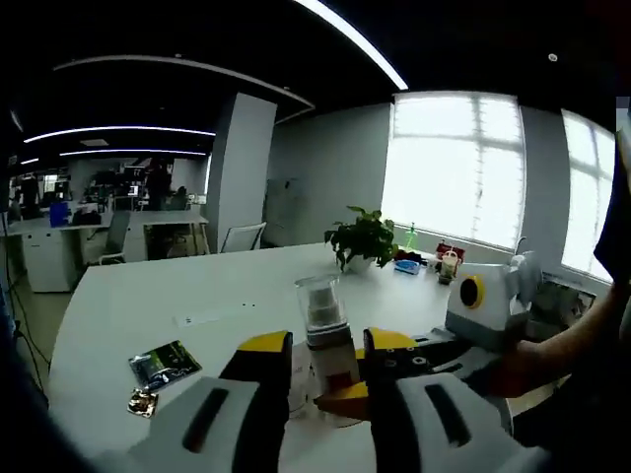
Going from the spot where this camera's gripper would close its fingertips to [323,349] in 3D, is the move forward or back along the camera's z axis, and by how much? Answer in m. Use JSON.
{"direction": "back", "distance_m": 0.021}

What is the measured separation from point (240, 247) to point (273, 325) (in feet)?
3.102

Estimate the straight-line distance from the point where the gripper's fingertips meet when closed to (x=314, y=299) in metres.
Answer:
0.023

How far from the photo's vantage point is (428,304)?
75.4cm

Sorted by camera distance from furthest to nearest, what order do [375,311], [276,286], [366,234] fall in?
1. [366,234]
2. [276,286]
3. [375,311]

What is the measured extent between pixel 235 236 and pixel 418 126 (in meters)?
2.424

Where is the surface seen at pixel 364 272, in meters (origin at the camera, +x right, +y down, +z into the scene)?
(0.242, 0.197, 1.097)

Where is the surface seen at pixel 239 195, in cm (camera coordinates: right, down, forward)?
(-116.2, -58.5, 281.5)

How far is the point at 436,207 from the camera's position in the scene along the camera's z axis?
2.131m

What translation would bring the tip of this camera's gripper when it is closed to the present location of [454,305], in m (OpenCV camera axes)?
(0.120, 0.011, 0.023)

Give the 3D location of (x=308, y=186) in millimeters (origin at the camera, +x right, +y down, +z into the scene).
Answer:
(-186, -800, 3314)

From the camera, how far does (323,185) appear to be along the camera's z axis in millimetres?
3113

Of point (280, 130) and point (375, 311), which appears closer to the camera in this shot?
point (375, 311)

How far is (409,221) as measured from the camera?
2372 millimetres

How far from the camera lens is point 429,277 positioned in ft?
3.623

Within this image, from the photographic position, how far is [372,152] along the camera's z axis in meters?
2.579

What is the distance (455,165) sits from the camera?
1.915 m

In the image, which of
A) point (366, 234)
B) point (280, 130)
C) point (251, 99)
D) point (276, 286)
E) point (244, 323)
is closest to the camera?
point (244, 323)

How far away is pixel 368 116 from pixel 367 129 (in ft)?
0.698

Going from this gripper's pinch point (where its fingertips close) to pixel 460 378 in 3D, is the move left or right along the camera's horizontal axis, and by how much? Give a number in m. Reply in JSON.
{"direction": "right", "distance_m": 0.093}

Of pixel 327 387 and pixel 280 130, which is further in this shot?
pixel 280 130

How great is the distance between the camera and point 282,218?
12.214 ft

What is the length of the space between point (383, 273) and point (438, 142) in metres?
1.924

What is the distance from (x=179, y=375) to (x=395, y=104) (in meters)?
3.187

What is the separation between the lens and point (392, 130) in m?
2.383

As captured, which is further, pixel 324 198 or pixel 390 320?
pixel 324 198

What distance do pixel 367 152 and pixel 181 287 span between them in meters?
2.655
